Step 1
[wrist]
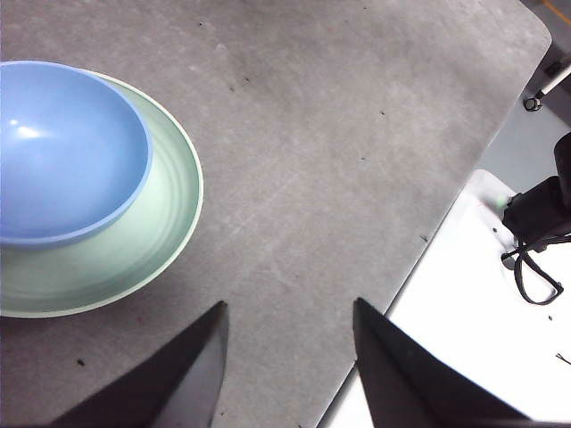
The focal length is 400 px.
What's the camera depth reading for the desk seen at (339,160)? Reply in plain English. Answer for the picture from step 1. Estimated at 16.7 inches.
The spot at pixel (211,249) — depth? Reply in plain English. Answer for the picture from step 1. I'd estimate 13.0 inches.
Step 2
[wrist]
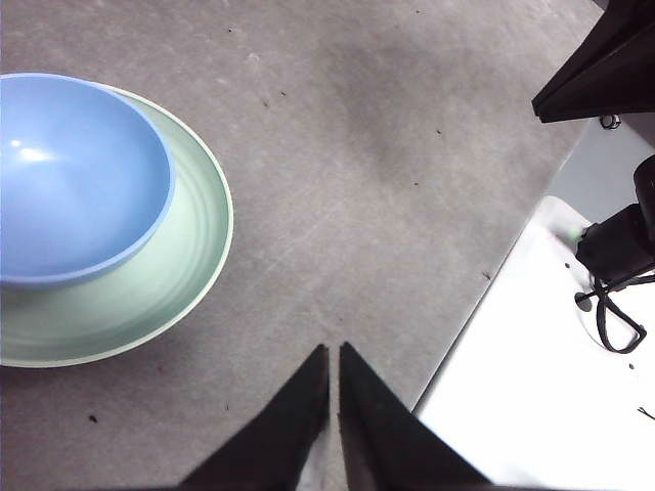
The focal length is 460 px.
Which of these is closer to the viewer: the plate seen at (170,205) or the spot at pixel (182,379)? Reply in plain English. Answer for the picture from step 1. the spot at pixel (182,379)
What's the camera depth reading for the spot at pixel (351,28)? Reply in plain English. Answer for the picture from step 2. Depth: 20.0 inches.
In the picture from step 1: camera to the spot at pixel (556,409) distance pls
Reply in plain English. It's about 15.2 inches away.
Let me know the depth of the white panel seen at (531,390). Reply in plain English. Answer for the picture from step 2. 15.0 inches, roughly.
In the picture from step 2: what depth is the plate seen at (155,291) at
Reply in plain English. It's about 10.6 inches away.
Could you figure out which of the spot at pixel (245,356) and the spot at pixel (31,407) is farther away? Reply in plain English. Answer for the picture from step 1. It would be the spot at pixel (245,356).
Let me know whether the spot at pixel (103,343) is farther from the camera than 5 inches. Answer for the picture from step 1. Yes.
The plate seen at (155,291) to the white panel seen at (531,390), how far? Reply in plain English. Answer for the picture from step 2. About 11.9 inches, straight-line.
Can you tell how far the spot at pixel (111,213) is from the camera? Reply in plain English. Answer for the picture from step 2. Around 10.9 inches.
